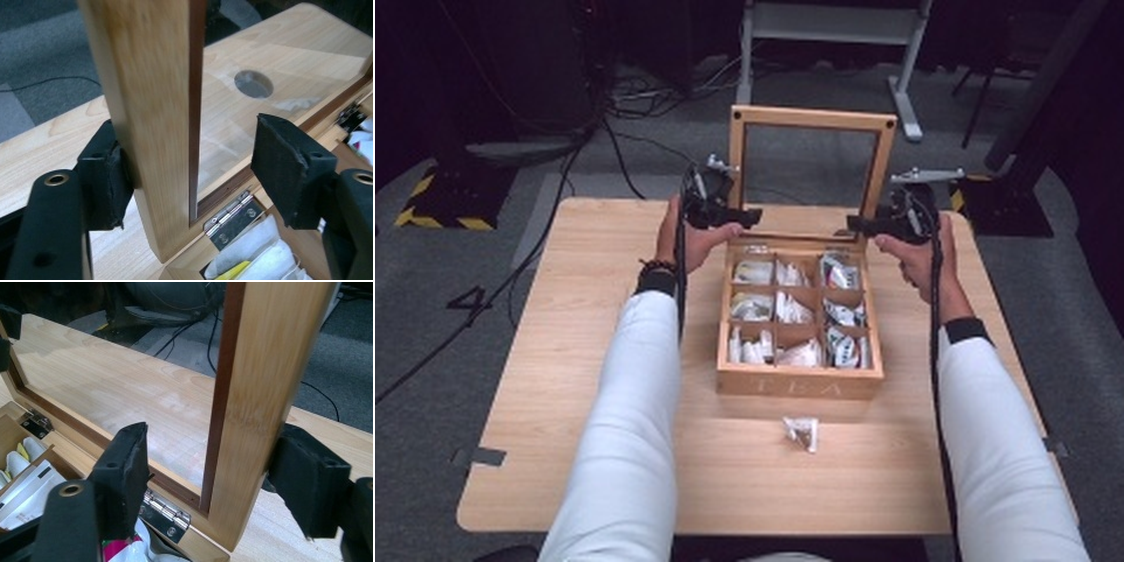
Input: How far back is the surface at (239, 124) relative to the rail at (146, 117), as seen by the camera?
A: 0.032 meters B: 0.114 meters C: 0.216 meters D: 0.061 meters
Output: C: 0.216 meters
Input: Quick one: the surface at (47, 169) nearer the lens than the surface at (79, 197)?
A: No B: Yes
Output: A: No
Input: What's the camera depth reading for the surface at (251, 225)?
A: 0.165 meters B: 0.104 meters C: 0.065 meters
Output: A: 0.165 meters
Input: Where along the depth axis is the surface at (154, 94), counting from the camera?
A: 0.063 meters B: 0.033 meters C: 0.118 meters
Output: A: 0.063 meters
